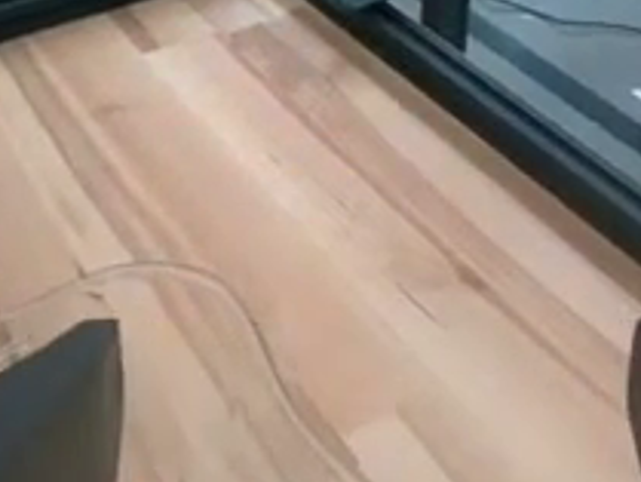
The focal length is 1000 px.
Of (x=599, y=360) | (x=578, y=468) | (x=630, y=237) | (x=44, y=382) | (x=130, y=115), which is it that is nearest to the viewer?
(x=44, y=382)

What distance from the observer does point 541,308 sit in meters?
0.408

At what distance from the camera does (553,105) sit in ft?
6.522

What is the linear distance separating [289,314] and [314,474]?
0.076 meters

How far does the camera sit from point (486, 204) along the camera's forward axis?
454 millimetres

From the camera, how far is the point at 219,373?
0.381 meters

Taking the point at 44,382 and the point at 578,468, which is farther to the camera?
the point at 578,468

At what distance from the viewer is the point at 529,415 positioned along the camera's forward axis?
36.8cm

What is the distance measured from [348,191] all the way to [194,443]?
15.1 centimetres

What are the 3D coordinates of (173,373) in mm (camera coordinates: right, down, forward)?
(-56, 50, 381)

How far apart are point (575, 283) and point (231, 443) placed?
0.524 ft

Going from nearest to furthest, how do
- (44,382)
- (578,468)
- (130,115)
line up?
1. (44,382)
2. (578,468)
3. (130,115)

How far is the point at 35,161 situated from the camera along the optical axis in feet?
1.555

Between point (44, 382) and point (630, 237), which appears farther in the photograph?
point (630, 237)

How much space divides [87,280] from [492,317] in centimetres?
16.8

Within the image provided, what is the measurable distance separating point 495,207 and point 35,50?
0.897 ft

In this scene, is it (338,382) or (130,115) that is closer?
(338,382)

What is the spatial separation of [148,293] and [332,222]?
0.088 meters

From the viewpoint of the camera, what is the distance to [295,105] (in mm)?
510

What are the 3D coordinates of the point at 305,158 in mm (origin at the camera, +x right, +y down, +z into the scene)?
(-8, -40, 477)

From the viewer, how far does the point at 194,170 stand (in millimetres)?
471

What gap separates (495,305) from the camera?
0.409m

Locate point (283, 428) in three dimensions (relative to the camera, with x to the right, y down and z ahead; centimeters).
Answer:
(-1.3, 6.7, 36.2)
